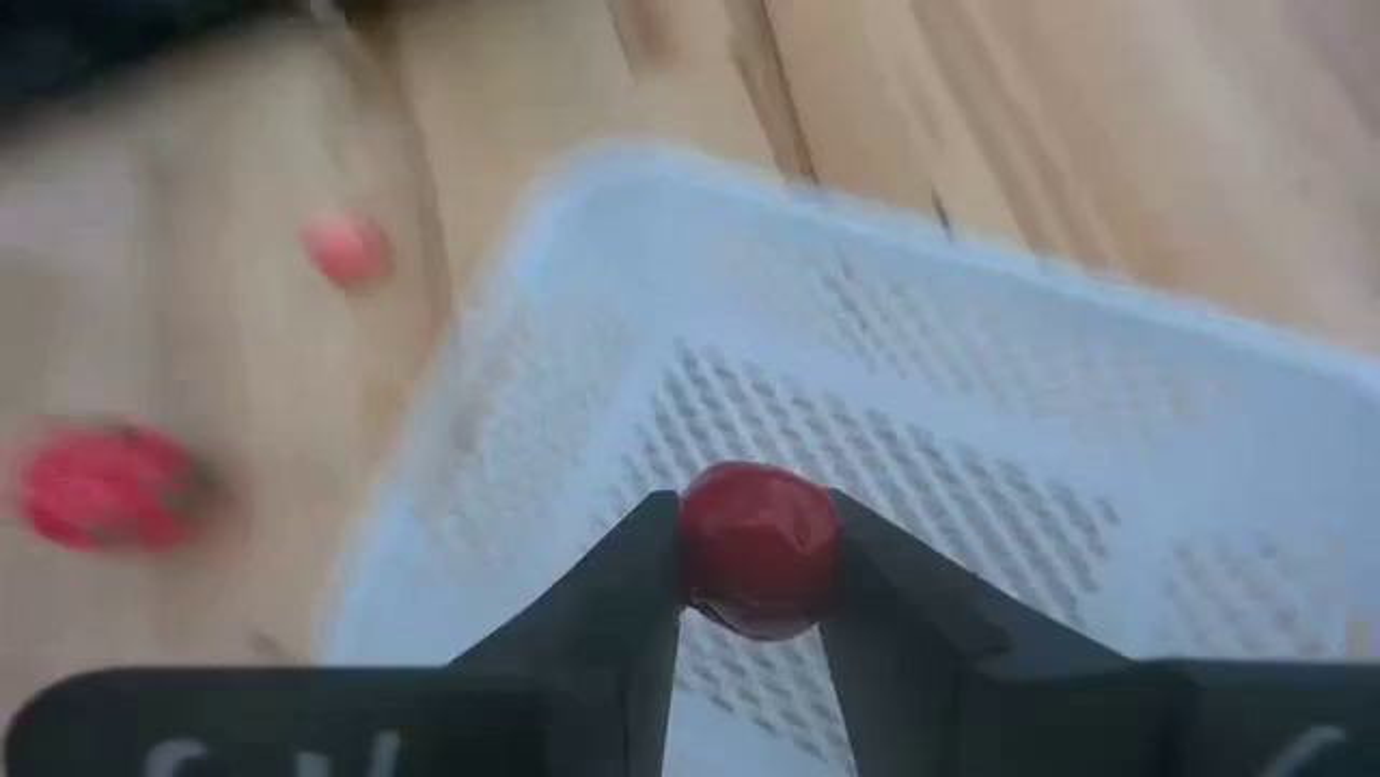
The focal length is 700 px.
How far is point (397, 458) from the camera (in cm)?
25.5
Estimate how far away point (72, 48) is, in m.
0.33
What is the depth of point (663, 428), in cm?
23.7
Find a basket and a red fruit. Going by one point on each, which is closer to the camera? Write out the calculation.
Basket: at (1118, 443), depth ≈ 20.2 cm
Red fruit: at (760, 525), depth ≈ 8.8 cm
Compare the depths: 8.8 < 20.2
Closer: red fruit
